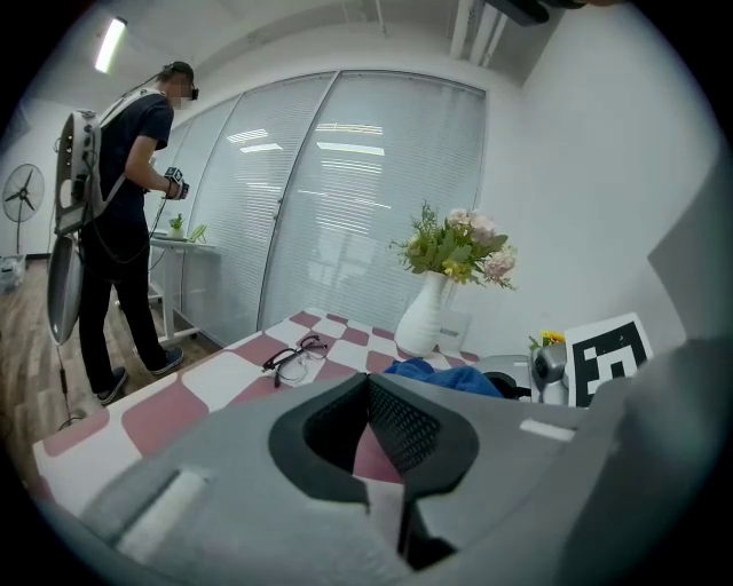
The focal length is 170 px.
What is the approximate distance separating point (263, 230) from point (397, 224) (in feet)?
2.68

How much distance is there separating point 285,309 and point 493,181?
55.15 inches

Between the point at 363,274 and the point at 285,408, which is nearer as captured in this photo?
the point at 285,408

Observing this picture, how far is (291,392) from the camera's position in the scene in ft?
0.26

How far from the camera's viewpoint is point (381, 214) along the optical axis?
2.804 feet

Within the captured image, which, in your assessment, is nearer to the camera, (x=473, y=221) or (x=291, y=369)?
(x=291, y=369)

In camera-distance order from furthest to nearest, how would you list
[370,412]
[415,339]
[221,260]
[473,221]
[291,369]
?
[221,260] > [415,339] > [473,221] > [291,369] > [370,412]

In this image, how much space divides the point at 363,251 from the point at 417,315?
0.59 meters

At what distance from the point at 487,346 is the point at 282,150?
1.72 m

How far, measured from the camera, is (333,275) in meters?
0.93

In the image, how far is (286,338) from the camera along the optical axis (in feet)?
1.01

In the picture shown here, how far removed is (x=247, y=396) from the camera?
0.504ft

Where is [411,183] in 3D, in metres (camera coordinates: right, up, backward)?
(0.239, 0.567, -0.811)

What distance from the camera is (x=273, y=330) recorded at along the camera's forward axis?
1.041ft

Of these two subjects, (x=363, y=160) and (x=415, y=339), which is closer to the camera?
(x=415, y=339)

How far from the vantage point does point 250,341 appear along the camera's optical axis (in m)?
0.25

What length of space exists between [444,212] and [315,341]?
2.808 feet

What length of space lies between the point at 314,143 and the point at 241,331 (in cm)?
137.4

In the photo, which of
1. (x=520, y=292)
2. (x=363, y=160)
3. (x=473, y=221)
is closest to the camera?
(x=473, y=221)

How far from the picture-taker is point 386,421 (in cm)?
8.2

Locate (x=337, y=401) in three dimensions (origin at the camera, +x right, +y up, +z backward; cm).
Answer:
(-1.4, -5.3, -7.4)

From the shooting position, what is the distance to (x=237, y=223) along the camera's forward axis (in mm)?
1004

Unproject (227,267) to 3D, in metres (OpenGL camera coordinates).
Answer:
(-1.008, 0.173, -1.052)
